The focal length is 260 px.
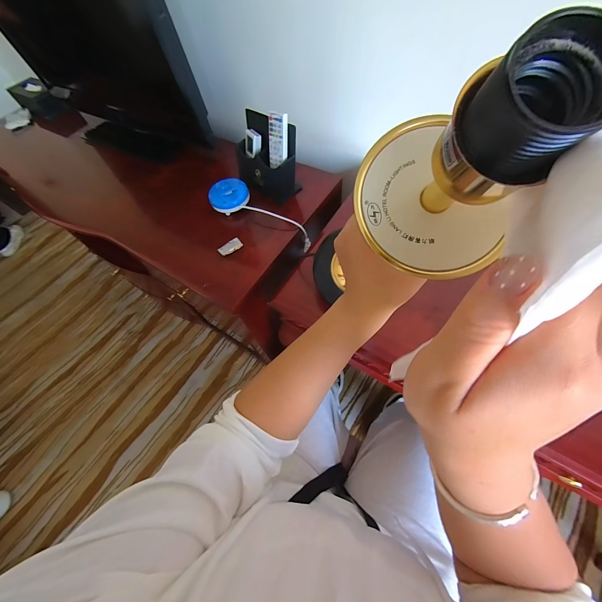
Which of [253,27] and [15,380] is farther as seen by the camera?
[15,380]

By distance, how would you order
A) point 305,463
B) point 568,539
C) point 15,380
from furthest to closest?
point 15,380 > point 568,539 > point 305,463

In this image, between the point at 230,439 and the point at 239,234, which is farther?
the point at 239,234

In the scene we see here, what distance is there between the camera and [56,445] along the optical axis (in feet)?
3.720

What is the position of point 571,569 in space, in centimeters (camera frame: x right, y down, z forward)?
(22.0, 21.8, 21.0)

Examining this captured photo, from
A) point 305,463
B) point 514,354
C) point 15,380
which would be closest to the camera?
point 514,354

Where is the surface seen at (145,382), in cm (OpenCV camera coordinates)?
(-76.0, 39.8, 126.0)

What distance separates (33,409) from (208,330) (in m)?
0.882

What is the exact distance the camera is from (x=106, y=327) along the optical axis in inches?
55.75

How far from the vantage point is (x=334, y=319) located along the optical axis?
267mm

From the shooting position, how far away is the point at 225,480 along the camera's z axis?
0.241m

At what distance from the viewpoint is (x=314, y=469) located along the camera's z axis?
523mm

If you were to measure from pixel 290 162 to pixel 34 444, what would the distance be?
160.4 centimetres

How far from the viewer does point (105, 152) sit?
3.577 feet

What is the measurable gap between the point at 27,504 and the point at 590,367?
1733 millimetres

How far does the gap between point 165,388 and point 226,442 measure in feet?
3.777

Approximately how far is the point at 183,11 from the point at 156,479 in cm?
107.7

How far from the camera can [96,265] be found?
1.659m

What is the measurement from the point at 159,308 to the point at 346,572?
149.4cm

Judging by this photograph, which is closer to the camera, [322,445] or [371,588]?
[371,588]

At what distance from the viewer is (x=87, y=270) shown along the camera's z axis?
5.425 feet

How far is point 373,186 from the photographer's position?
0.578 ft

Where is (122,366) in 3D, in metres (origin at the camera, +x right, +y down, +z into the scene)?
(-0.907, 0.331, 1.310)
